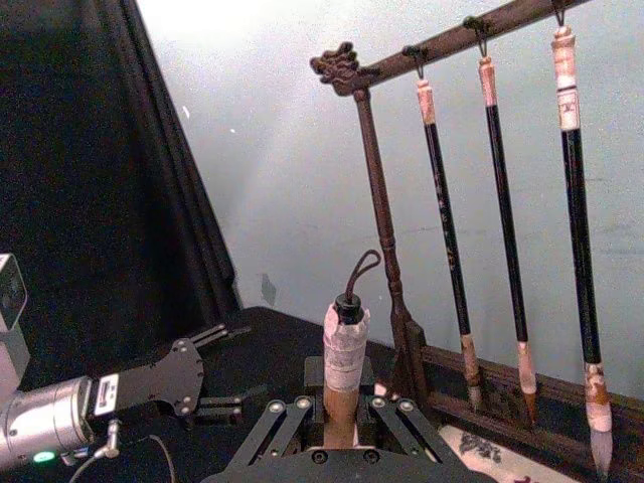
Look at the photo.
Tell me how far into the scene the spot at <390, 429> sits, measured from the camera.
121 millimetres.
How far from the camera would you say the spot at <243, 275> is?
911 millimetres.
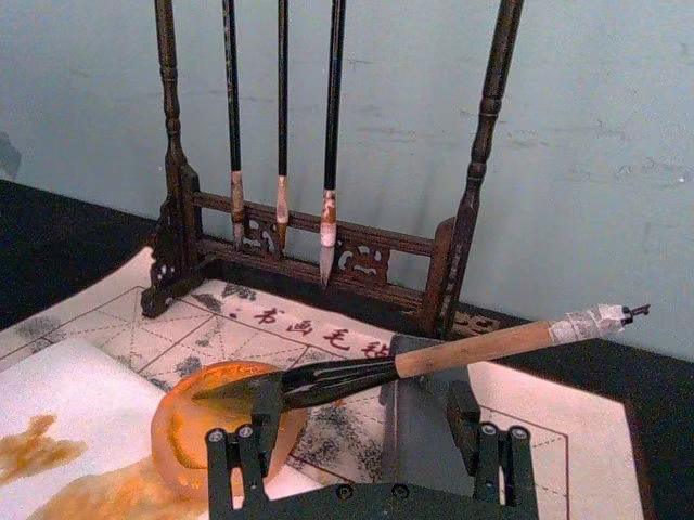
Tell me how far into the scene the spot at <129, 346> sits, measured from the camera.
356 millimetres.
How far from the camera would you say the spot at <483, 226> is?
411 millimetres.
